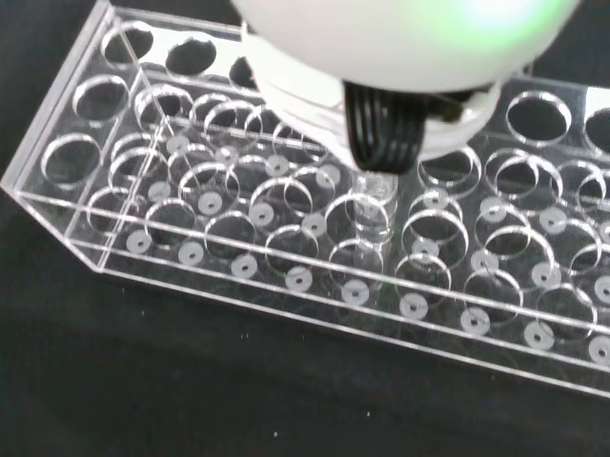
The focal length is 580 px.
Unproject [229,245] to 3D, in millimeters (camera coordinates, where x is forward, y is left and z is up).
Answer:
(248, 34, -7)

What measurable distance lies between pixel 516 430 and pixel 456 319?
4.5cm

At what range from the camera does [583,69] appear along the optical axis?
0.28 m

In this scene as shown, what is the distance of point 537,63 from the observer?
282mm

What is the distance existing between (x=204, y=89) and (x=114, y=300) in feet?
0.32

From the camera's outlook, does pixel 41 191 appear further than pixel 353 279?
No

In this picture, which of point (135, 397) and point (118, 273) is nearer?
point (135, 397)

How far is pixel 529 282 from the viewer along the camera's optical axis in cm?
23.4

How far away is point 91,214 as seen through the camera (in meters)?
0.23

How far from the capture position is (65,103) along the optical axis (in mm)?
200

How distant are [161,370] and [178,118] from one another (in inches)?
4.54

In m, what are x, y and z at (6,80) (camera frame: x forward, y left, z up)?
(0.296, 0.152, 0.076)

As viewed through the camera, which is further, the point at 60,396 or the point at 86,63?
the point at 60,396

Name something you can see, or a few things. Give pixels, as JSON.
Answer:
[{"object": "clear plastic rack", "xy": [287, 285]}, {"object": "clear test tube", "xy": [374, 194]}]

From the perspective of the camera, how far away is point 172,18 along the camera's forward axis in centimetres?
21.4

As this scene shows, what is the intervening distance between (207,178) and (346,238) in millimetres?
68

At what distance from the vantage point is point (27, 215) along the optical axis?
0.26 m

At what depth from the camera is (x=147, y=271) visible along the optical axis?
0.813 feet
